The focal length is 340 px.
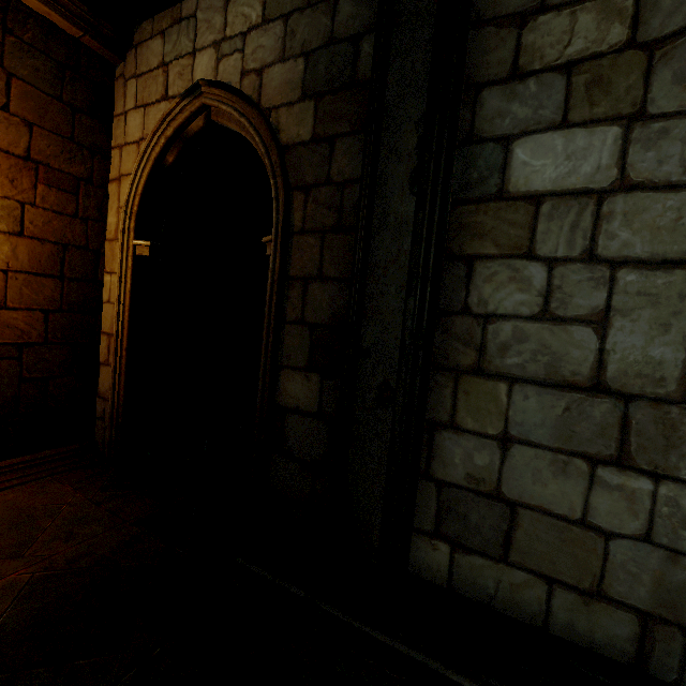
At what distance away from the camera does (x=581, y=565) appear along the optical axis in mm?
1917

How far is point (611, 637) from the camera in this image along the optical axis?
186cm

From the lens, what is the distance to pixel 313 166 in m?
2.68

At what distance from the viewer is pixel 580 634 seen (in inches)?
75.7

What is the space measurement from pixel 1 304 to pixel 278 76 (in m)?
3.30

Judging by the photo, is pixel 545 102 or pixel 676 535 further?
pixel 545 102

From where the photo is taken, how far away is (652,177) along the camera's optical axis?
5.82ft

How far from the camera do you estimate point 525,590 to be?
6.70 feet

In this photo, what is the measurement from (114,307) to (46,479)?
1.90m

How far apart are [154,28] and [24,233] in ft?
8.17

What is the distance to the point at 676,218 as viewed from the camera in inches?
68.3

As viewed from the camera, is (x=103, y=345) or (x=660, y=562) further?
(x=103, y=345)

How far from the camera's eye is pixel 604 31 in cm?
186

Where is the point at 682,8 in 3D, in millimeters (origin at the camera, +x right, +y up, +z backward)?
(1694, 1673, -1713)

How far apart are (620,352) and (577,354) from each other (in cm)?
19

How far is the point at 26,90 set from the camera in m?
3.25

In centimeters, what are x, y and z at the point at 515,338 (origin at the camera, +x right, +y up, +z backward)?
(104, 3, -208)

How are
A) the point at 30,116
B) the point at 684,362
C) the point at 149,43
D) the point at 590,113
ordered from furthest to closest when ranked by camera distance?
the point at 149,43 > the point at 30,116 > the point at 590,113 > the point at 684,362

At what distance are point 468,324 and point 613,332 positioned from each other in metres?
0.74

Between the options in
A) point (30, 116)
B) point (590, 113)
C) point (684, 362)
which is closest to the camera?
point (684, 362)

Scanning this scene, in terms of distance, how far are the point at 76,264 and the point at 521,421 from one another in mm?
4534

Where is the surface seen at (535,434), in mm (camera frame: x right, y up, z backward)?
(1132, -539, -2018)
